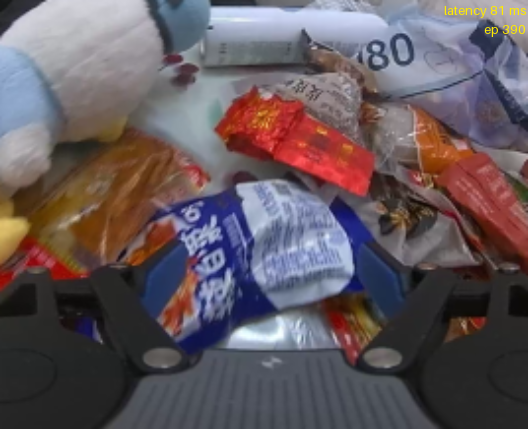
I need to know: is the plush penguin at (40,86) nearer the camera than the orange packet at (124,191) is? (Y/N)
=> Y
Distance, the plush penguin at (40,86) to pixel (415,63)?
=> 296 mm
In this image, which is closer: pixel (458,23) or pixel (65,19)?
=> pixel (65,19)
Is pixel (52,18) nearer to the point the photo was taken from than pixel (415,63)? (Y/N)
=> Y
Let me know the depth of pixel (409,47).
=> 297 mm
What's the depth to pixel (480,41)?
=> 253 mm
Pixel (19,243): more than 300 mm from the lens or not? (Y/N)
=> N
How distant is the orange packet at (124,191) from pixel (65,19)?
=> 111 mm
